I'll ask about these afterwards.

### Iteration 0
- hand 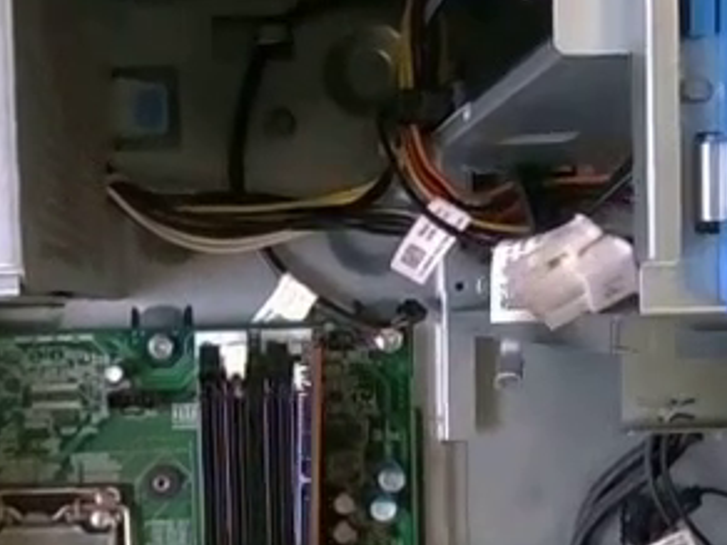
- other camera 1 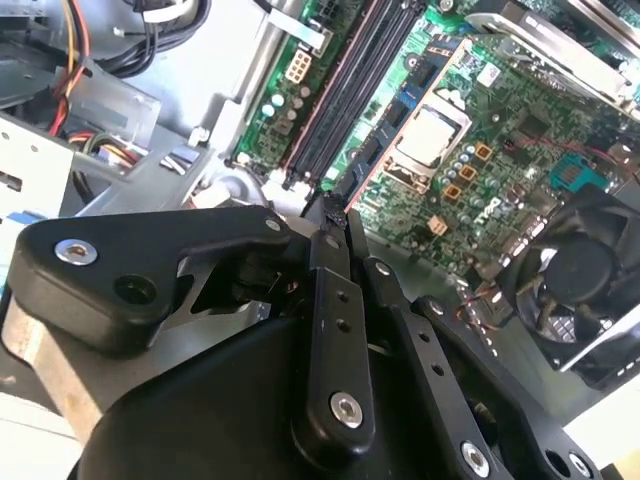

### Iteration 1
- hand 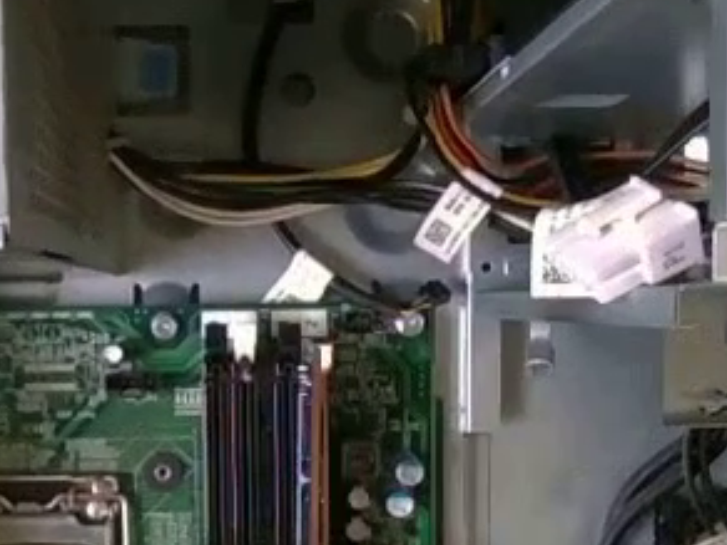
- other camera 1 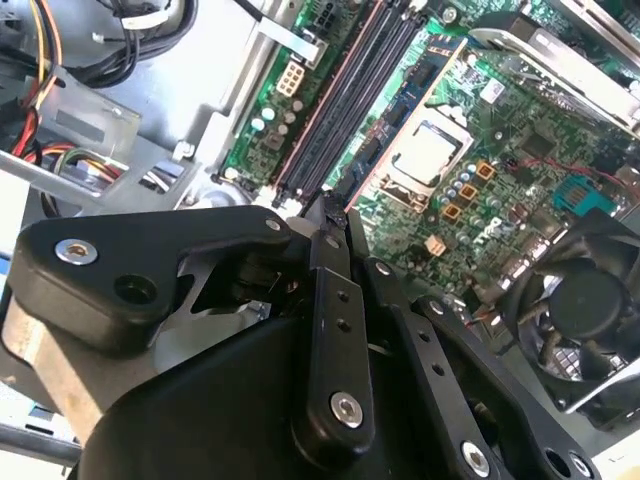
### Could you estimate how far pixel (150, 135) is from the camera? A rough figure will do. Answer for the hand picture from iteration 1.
29 centimetres.

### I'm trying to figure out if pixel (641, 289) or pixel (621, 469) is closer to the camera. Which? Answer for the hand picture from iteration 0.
Pixel (641, 289).

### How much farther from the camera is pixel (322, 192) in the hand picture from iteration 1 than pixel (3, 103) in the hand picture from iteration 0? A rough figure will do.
13 centimetres.

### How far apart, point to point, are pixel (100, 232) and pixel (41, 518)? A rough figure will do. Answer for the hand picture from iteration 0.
10 centimetres.

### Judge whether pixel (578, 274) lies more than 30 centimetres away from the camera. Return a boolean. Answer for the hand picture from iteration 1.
False

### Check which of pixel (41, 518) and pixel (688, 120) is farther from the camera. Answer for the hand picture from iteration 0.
Pixel (41, 518).

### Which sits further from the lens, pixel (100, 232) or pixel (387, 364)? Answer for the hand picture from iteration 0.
Pixel (387, 364).

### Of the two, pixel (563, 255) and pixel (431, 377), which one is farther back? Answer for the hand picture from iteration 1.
Pixel (431, 377).

